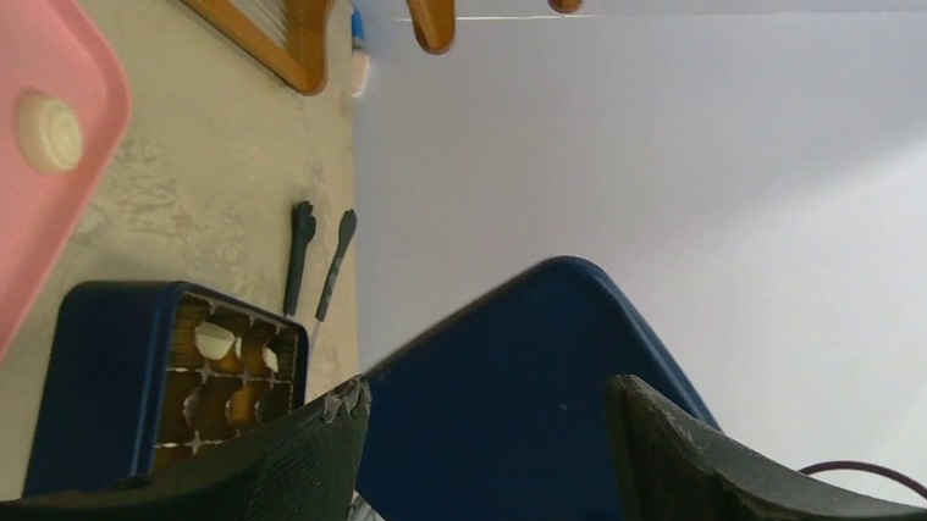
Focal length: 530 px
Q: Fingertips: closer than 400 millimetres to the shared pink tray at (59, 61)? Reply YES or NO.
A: YES
